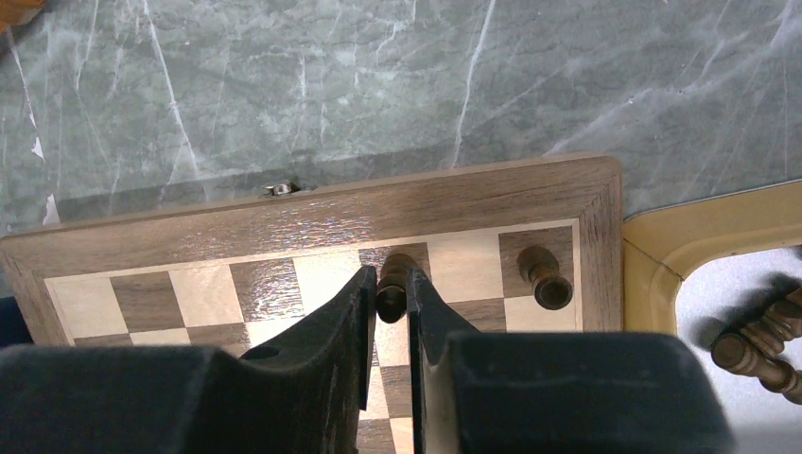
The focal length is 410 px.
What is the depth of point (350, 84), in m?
0.187
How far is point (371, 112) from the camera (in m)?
0.190
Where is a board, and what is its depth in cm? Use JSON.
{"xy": [165, 278], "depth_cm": 19.3}
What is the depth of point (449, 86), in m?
0.184
